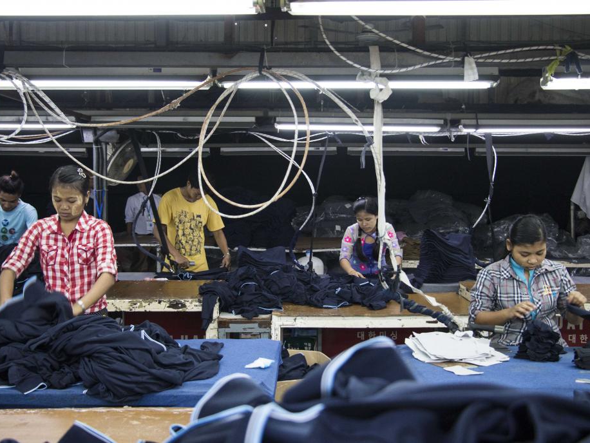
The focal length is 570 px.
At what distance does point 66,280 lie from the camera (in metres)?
3.08

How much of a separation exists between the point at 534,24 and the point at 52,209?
6.96m

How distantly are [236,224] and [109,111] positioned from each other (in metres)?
3.04

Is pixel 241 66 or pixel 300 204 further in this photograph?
pixel 300 204

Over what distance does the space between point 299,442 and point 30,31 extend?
24.8ft

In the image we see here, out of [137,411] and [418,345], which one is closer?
[137,411]

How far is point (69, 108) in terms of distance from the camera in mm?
5023

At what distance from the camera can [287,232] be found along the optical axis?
782 centimetres

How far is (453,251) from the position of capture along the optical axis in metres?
5.00

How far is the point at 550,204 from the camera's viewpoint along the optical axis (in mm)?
8484

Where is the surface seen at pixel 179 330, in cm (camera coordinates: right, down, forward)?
(-95, 90, 467)

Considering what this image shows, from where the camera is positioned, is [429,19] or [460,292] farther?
[429,19]

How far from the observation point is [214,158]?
8.57 meters

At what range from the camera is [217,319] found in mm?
4041

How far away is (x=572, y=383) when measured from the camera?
7.50ft

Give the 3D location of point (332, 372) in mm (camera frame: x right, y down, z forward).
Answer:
(65, 264, 998)

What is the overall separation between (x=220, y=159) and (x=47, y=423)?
22.6ft

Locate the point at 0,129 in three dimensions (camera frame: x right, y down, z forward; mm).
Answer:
(-3265, -1013, 6246)

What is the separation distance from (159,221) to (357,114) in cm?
208

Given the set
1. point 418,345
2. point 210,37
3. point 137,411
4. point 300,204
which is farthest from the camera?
point 300,204

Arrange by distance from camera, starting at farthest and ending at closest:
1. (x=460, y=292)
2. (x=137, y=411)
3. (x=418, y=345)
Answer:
(x=460, y=292)
(x=418, y=345)
(x=137, y=411)

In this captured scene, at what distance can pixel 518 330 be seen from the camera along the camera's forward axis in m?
3.05

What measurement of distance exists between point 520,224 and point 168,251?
323 centimetres
